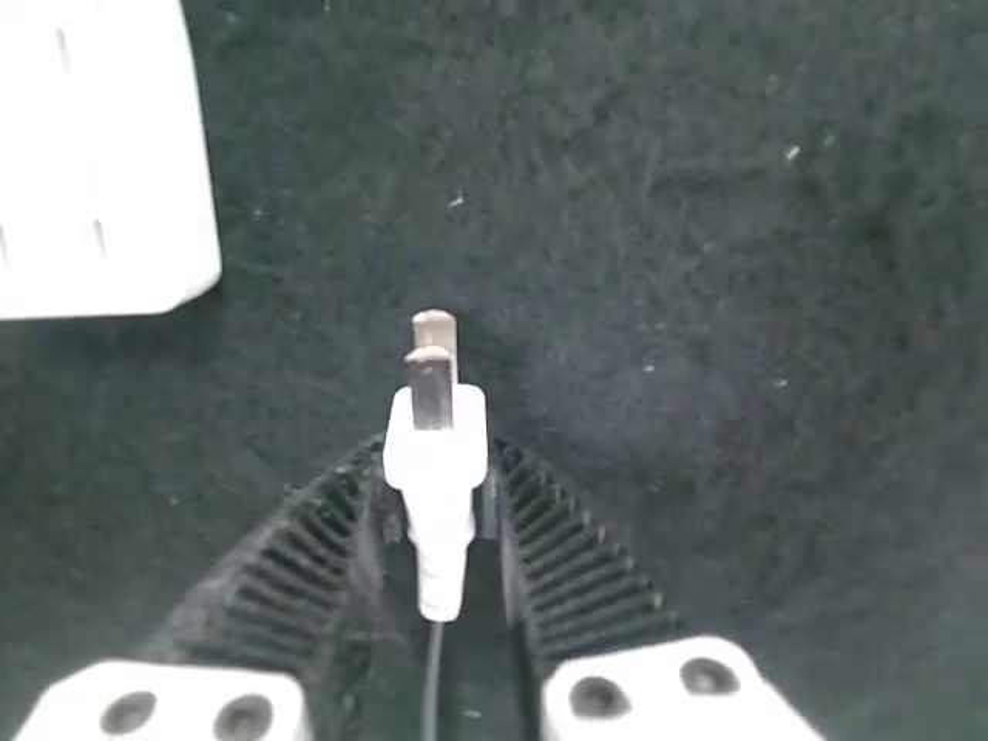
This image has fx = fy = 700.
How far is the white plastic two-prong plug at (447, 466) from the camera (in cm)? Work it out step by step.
True size ≈ 1.6 cm
Edges: (385, 466), (487, 466)
Apparent size = 487 - 385 = 102 px
Depth = focal length · true size / apparent size = 700 · 1.6 / 102 = 11.0 cm
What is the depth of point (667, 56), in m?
0.104
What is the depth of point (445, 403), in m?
0.104
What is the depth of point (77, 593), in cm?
12.5
